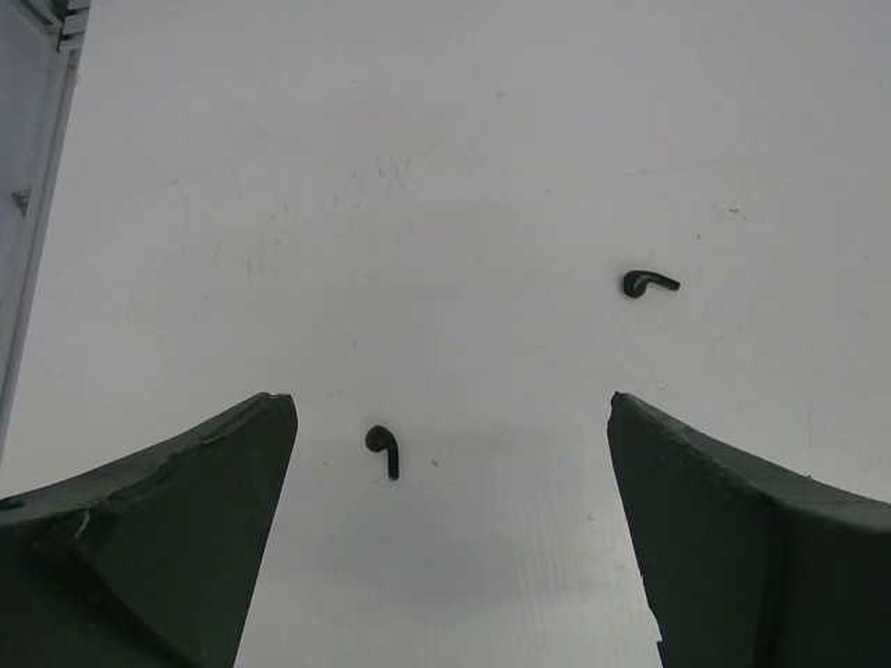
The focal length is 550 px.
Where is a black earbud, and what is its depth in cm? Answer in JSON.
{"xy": [379, 439], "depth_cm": 31.6}
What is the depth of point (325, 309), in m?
0.352
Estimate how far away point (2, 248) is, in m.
0.453
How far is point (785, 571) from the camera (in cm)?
7.0
